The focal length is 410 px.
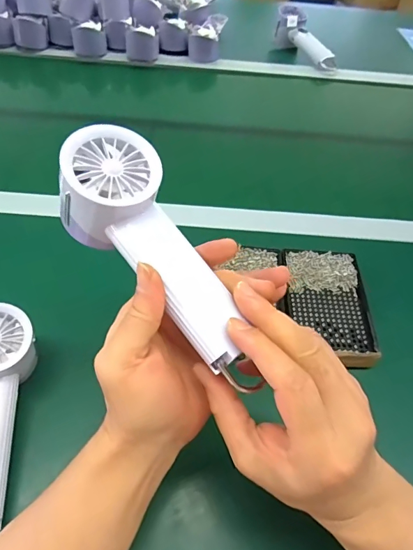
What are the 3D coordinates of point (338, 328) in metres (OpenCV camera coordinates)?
(0.141, 0.057, 0.436)

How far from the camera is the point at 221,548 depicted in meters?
0.340

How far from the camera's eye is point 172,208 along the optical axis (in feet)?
1.802

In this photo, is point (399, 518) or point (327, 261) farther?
point (327, 261)

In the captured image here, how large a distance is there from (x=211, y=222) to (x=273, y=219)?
0.087m

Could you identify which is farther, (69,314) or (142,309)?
(69,314)

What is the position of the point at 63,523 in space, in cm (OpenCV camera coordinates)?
(-8.7, 15.1, 25.0)

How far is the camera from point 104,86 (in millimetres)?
893

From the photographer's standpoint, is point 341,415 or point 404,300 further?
point 404,300

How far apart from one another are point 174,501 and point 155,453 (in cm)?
12.1

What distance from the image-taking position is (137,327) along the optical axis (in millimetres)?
241

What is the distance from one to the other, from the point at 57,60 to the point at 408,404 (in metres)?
0.868

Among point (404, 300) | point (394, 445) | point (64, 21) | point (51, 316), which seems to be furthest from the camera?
point (64, 21)

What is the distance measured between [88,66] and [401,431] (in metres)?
0.849

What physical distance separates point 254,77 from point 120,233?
2.483 feet

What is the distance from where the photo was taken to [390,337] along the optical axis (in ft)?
1.433

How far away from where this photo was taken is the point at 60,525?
0.818 feet

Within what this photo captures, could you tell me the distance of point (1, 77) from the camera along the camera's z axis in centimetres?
87.1

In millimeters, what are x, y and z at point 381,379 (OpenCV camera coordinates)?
(184, 110, 430)

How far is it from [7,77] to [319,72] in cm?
66.8

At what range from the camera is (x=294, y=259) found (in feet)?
1.574

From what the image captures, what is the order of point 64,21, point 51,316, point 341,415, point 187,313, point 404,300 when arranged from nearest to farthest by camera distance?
1. point 341,415
2. point 187,313
3. point 404,300
4. point 51,316
5. point 64,21

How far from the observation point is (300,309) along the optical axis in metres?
0.447
